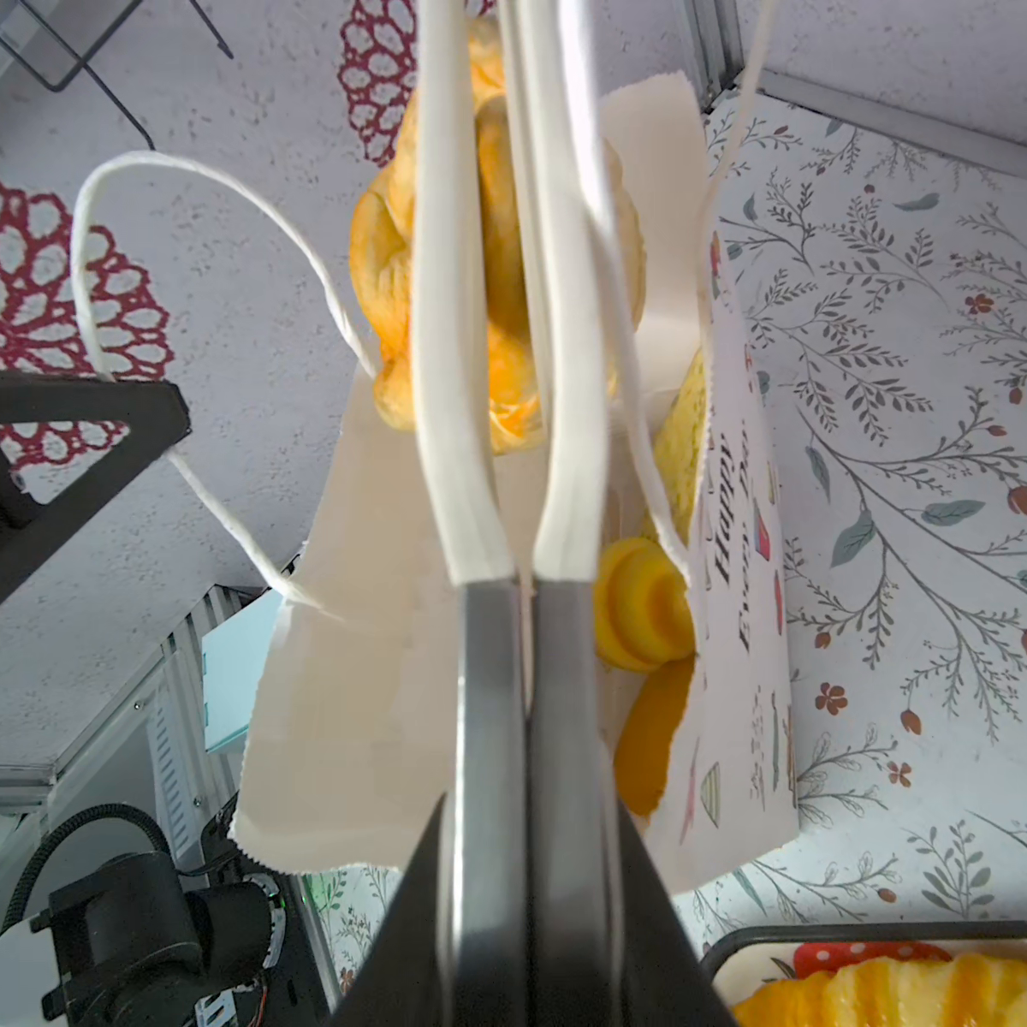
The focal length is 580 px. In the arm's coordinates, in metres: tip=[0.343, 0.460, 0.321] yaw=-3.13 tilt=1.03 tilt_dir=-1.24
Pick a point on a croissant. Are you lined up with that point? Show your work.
Croissant: pixel (980, 989)
Where the gripper would land if it went straight down: (766, 823)
Offset right in the image ≈ 0.079 m
Offset up in the image ≈ -0.059 m
Image right, in the arm's axes = (cos(yaw), sin(yaw)) = (cos(-3.13), sin(-3.13)) = (-1.000, -0.012)
Image up, in the arm's axes = (-sin(yaw), cos(yaw)) = (0.012, -1.000)
Move = offset right × image right + offset up × image up = 0.079 × (-1.000, -0.012) + (-0.059) × (0.012, -1.000) = (-0.080, 0.058) m
Target = tip + move = (0.343, 0.460) + (-0.080, 0.058) = (0.263, 0.518) m
Distance to move = √((-0.080)² + 0.058²) = 0.099 m
Lined up (within 0.02 m)? 0.099 ≥ 0.02, so no
